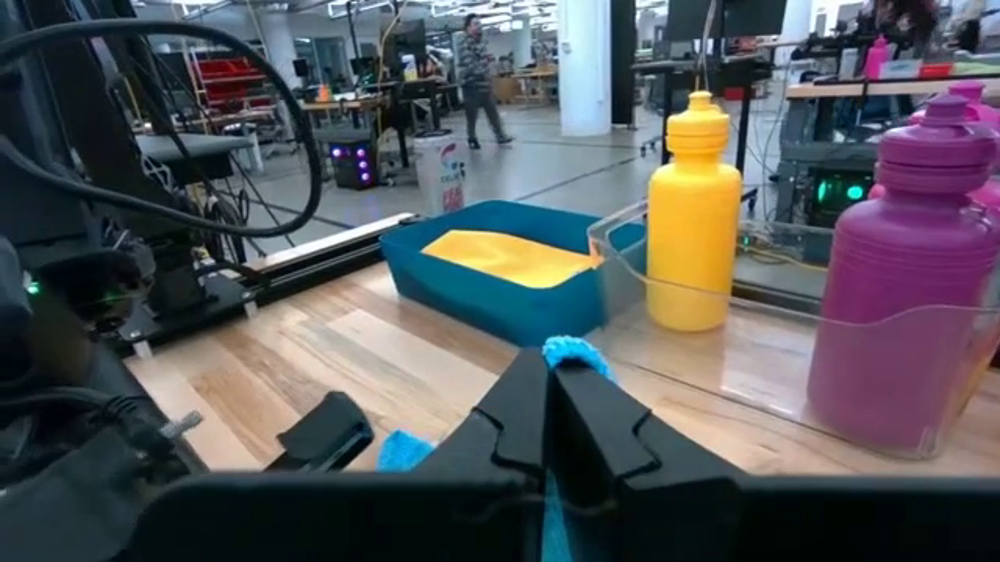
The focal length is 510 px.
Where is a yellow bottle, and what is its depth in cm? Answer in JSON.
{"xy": [696, 186], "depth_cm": 39.9}
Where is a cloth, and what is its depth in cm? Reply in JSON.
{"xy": [511, 258], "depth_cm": 56.5}
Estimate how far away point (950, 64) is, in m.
2.35
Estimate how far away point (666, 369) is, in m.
0.40
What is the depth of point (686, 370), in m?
0.40
